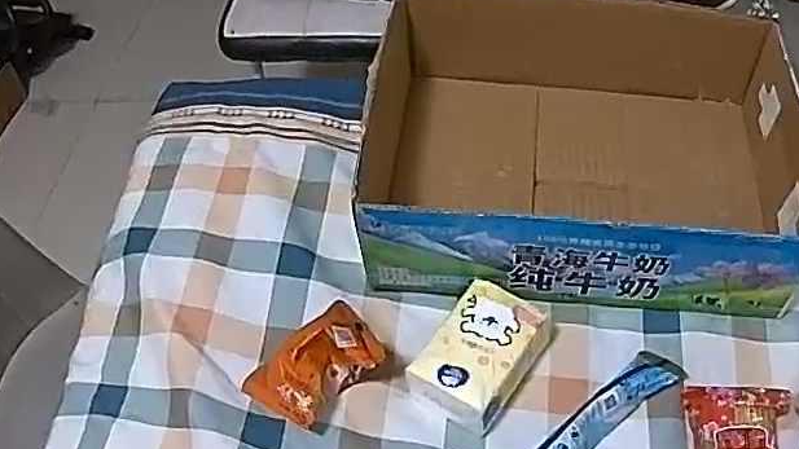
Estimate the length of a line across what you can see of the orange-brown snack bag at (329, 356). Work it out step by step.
True size ≈ 8.6 cm
Edge pixels: (271, 408), (366, 324)
Size in the image = √((366 - 271)² + (408 - 324)²) = 127 px
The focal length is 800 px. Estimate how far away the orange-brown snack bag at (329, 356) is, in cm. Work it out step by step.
Depth = focal length × true size / size in the image = 800 × 8.6 / 127 = 54.2 cm
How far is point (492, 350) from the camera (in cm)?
52.2
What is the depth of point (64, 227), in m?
1.513
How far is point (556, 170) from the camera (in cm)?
63.9
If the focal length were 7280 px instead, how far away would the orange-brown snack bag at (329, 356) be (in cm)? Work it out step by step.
Depth = focal length × true size / size in the image = 7280 × 8.6 / 127 = 493.0 cm
